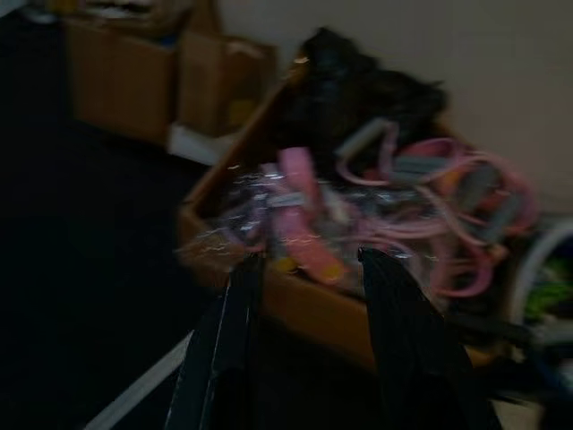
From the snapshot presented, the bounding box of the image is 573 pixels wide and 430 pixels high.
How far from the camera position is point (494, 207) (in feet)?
1.832

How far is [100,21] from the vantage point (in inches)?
31.47

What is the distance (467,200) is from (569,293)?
0.221m

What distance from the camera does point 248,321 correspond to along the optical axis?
7.7 cm

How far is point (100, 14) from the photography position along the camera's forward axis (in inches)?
31.34

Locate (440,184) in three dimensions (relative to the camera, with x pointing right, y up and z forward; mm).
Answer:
(224, 39, 527)

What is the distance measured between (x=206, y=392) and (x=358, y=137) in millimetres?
572

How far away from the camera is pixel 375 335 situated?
87 millimetres

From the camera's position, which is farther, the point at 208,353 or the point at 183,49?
the point at 183,49

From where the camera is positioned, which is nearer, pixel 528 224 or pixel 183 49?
pixel 528 224

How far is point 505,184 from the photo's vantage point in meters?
0.572

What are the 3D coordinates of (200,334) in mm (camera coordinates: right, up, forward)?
(-18, -25, 74)

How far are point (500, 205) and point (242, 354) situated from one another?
59.2 cm

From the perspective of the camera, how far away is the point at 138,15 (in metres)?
0.784

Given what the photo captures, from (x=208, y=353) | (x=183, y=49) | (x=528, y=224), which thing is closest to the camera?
(x=208, y=353)

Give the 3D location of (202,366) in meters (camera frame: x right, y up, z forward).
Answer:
(-0.015, -0.029, 0.067)

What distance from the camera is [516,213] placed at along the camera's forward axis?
54.3cm

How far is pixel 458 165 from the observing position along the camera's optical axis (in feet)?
1.747

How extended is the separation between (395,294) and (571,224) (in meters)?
0.612

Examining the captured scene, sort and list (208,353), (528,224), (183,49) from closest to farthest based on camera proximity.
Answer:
(208,353), (528,224), (183,49)
